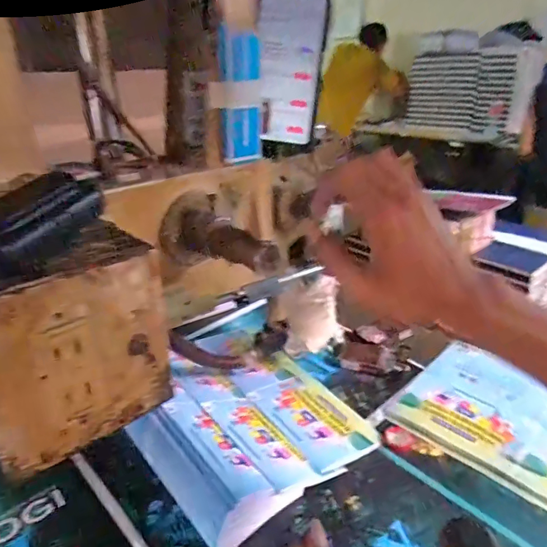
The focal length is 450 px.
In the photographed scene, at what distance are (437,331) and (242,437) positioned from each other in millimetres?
350

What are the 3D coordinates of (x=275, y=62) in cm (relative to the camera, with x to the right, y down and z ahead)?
(0.2, -23.1, 49.3)

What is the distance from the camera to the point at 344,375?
2.161ft

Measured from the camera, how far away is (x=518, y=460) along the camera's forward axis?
512mm

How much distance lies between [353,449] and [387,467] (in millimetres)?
42

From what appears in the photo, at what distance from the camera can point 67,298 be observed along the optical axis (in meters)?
0.270

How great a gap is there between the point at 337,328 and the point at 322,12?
1.319ft

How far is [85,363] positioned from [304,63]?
0.385m

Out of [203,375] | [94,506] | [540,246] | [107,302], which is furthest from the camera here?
[540,246]

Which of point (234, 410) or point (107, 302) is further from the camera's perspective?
point (234, 410)

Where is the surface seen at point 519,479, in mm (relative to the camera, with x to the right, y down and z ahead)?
(271, 227, 497)

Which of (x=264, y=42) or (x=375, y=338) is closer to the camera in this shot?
(x=264, y=42)

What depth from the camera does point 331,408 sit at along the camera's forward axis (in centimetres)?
58.9

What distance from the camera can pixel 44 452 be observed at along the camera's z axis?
29.1 centimetres

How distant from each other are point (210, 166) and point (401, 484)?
39.5 cm

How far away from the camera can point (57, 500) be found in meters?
0.471

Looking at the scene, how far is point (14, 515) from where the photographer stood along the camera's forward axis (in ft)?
1.505

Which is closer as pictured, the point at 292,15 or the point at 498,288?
the point at 292,15

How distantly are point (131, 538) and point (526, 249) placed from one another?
5.409 feet

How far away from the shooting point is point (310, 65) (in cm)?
49.4

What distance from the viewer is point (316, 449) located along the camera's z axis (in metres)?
0.514

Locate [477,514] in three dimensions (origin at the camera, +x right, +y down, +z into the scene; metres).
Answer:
(0.209, 0.247, 0.462)

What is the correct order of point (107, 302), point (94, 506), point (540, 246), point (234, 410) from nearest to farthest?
1. point (107, 302)
2. point (94, 506)
3. point (234, 410)
4. point (540, 246)
